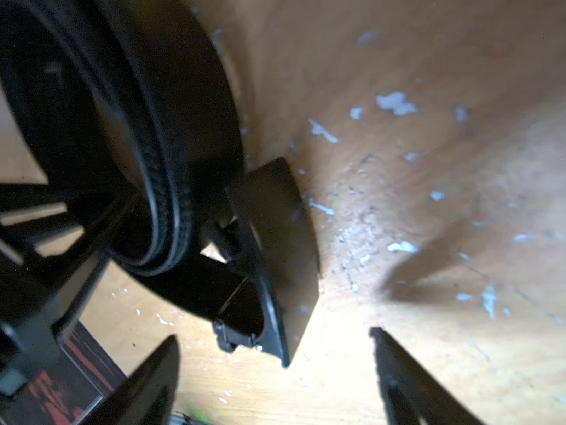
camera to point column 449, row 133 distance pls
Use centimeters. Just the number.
7.4
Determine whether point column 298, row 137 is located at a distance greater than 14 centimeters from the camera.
no
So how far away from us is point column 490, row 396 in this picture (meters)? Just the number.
0.106
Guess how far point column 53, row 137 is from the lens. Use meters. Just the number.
0.120
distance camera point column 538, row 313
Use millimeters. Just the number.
84
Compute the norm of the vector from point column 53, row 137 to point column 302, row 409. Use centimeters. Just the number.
23.5
